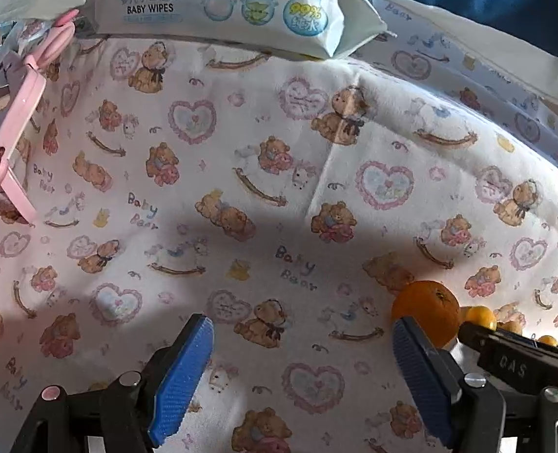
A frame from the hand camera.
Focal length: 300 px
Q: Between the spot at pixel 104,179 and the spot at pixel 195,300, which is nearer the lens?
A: the spot at pixel 195,300
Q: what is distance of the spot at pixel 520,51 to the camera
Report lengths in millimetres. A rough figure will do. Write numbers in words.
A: one hundred forty-four millimetres
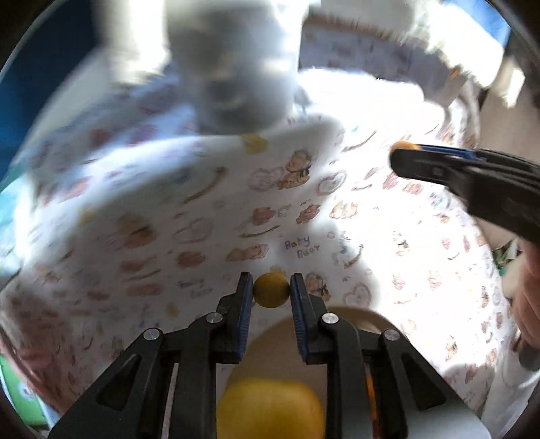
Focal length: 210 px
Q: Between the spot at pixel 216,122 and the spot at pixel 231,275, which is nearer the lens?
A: the spot at pixel 216,122
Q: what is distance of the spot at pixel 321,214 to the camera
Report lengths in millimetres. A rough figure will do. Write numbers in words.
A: two hundred forty-seven millimetres
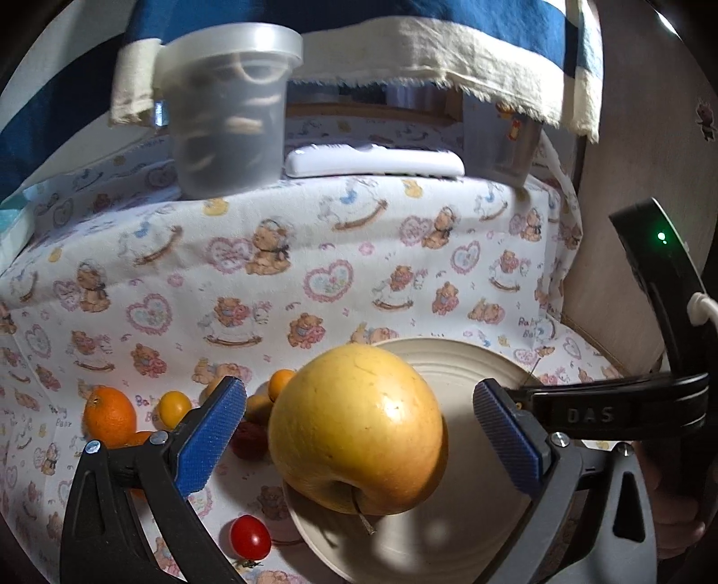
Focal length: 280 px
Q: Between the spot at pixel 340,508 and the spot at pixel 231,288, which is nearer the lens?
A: the spot at pixel 340,508
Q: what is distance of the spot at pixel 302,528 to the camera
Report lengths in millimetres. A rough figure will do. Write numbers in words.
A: one hundred millimetres
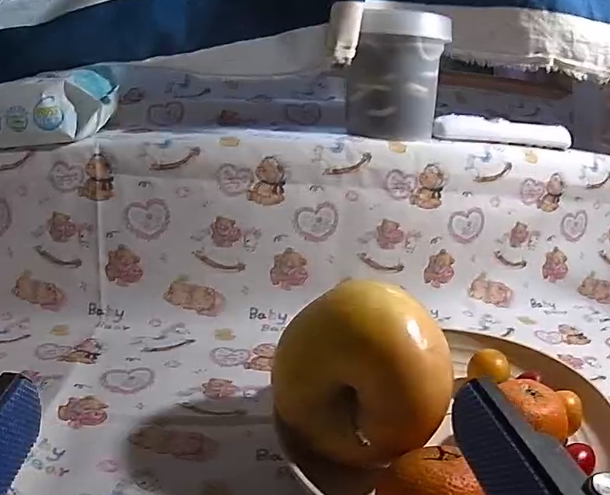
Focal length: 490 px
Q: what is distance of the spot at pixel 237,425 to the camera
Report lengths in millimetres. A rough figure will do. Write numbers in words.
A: two hundred sixty-five millimetres
